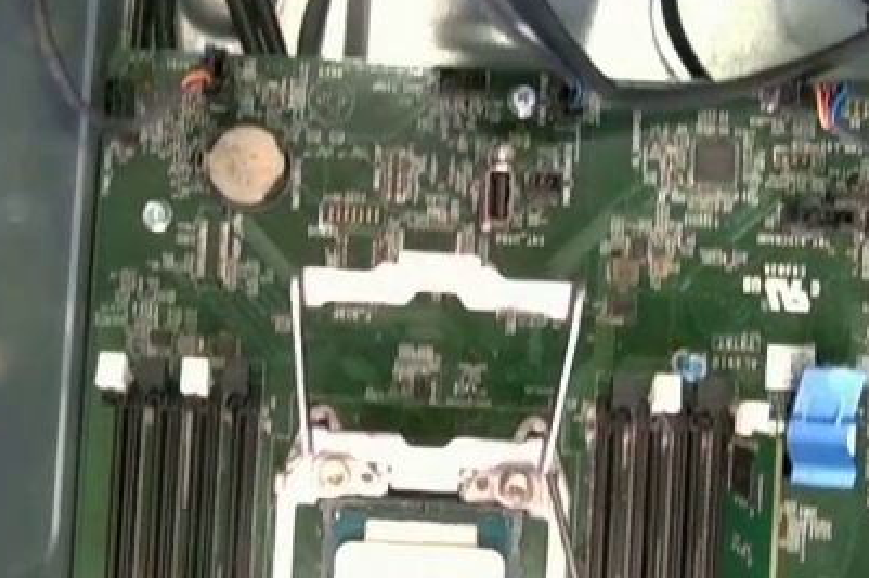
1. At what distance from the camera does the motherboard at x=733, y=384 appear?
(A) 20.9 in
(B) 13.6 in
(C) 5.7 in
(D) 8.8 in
D
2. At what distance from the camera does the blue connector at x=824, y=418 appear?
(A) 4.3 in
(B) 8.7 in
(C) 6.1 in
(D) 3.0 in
B
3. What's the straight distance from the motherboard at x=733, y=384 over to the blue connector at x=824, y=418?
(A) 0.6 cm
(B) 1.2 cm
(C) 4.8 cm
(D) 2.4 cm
D
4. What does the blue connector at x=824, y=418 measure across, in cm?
1.8 cm
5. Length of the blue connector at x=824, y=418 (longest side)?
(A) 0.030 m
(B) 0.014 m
A
